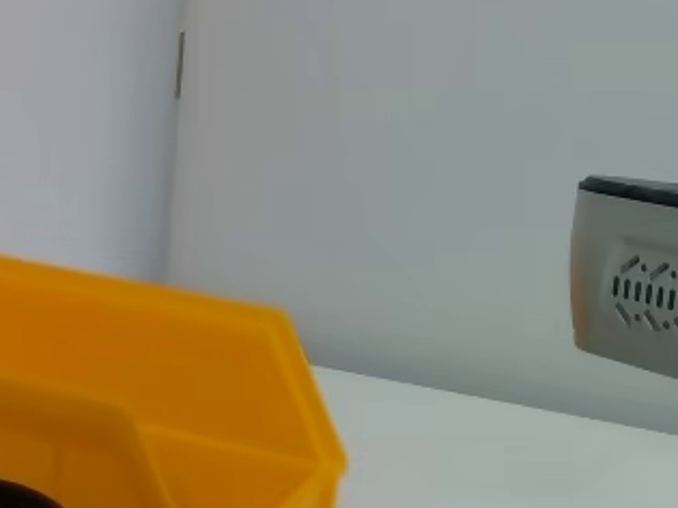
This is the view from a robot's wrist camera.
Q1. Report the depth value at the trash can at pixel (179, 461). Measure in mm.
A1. 551 mm

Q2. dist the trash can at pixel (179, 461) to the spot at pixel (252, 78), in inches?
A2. 15.4 in

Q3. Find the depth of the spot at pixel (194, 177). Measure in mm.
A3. 911 mm

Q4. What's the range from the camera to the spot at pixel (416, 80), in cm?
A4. 85.1 cm

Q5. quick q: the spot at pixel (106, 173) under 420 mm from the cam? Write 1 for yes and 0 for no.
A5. 0

